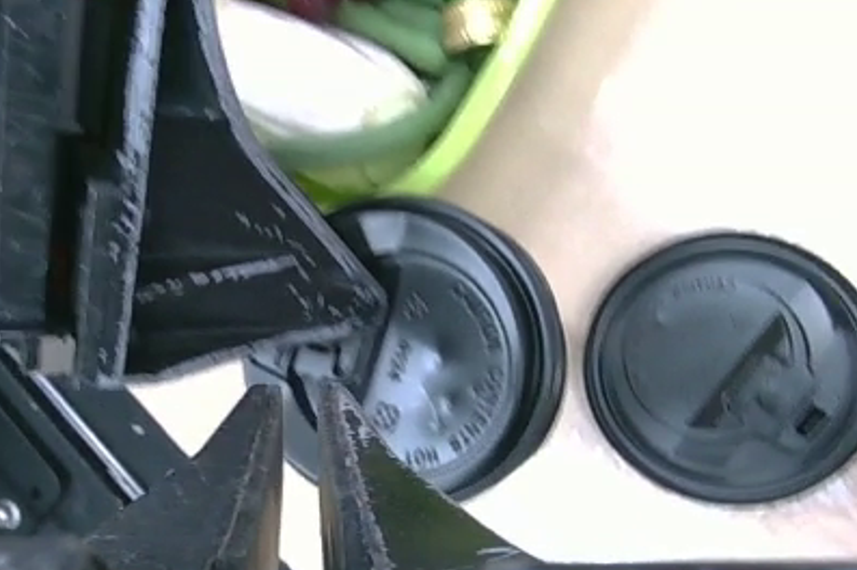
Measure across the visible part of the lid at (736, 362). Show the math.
True size ≈ 8.9 cm
Edge pixels: (736, 234), (736, 501)
Size in pixels = 501 − 234 = 267 px
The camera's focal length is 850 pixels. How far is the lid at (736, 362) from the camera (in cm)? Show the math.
Depth = focal length × true size ÷ size in pixels = 850 × 8.9 ÷ 267 = 28.3 cm
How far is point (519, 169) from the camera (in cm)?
32.6
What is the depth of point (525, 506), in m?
0.327
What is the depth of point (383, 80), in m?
0.282
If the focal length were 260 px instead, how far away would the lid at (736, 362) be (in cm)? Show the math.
Depth = focal length × true size ÷ size in pixels = 260 × 8.9 ÷ 267 = 8.7 cm
